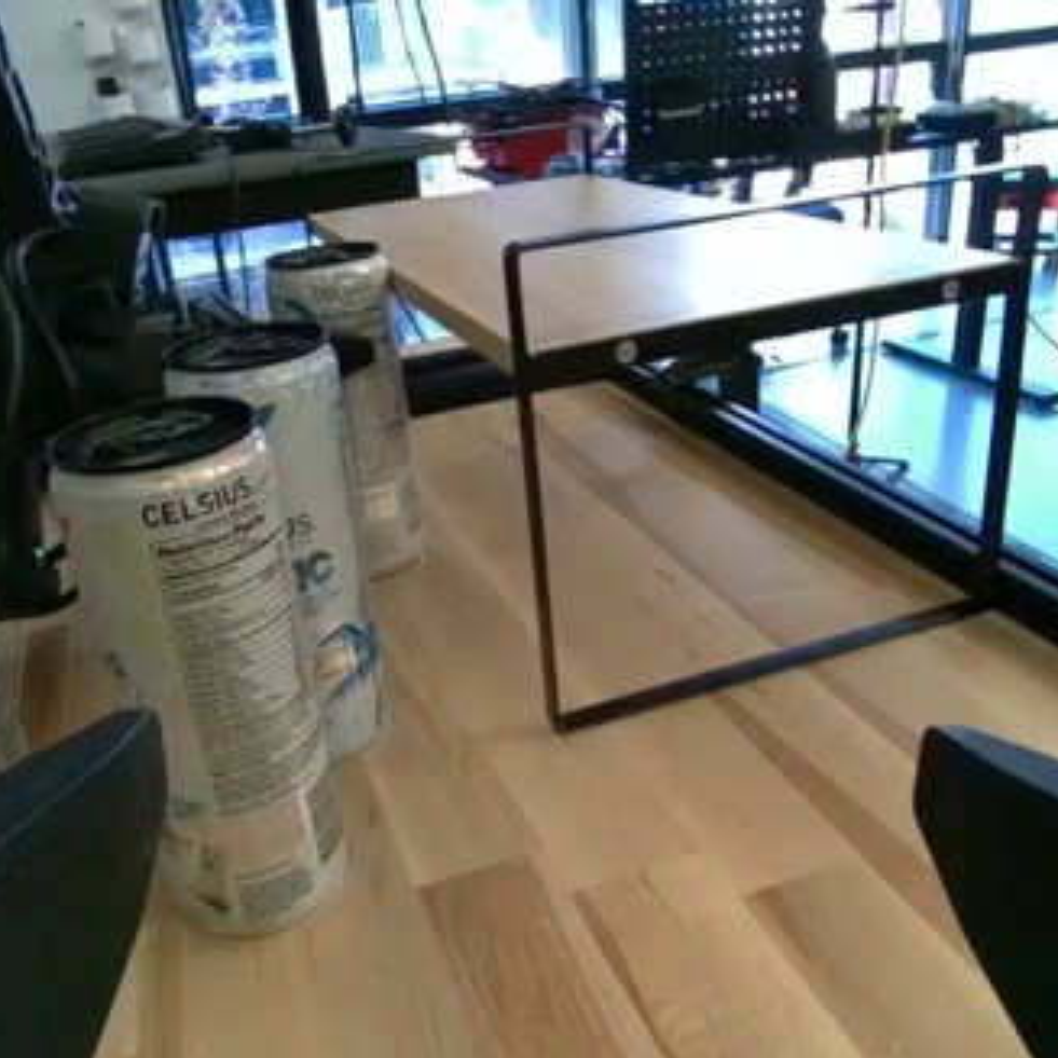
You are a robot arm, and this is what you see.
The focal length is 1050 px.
How wide is the can at x=163, y=467 from the gripper's point of view?

52 mm

how long the can at x=163, y=467 in real life

160 mm

Estimate the camera's range to the can at x=163, y=467.

253 mm

